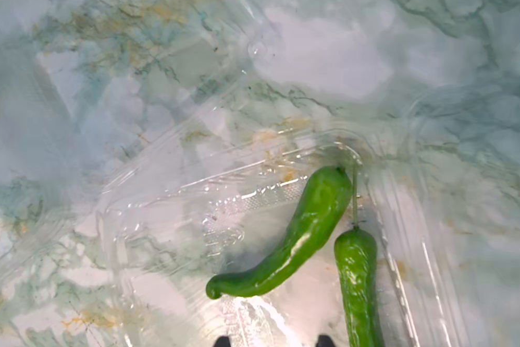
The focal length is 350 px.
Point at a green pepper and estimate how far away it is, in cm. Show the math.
Position in the image: (325, 196)
Edges: (234, 295), (348, 178)
Size in pixels = √((348 - 234)² + (295 - 178)²) = 163 px
Physical size ≈ 8.5 cm
Distance = focal length × physical size / size in pixels = 350 × 8.5 / 163 = 18.3 cm
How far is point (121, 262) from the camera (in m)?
0.228
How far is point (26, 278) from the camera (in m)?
0.258
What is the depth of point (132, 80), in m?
0.224
